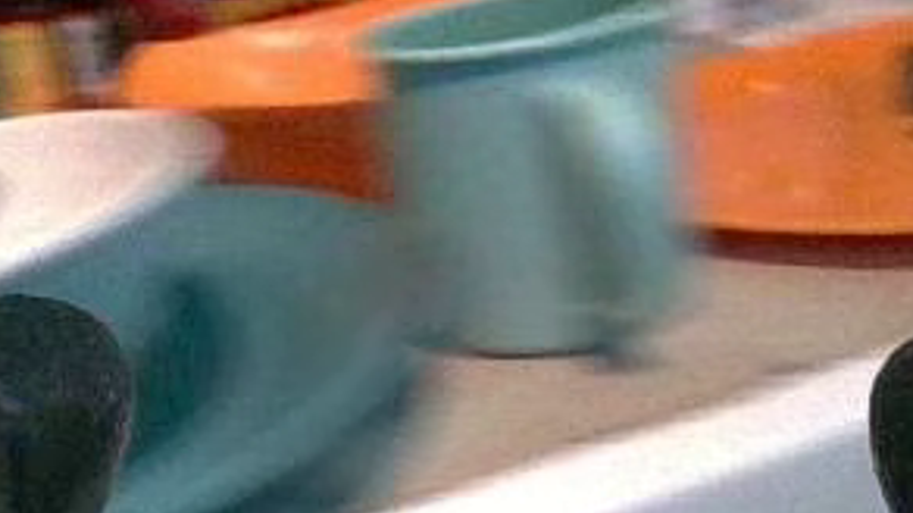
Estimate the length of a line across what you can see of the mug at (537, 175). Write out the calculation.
True size ≈ 7.1 cm
Endpoints: (388, 185), (682, 166)
Size in pixels = √((682 - 388)² + (185 - 166)²) = 295 px
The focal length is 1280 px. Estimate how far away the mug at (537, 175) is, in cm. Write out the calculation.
Depth = focal length × true size / size in pixels = 1280 × 7.1 / 295 = 30.8 cm
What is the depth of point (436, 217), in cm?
30.5
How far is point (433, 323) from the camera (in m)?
0.32
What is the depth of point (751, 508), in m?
0.26
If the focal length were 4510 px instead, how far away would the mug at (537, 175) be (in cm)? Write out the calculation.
Depth = focal length × true size / size in pixels = 4510 × 7.1 / 295 = 108.5 cm
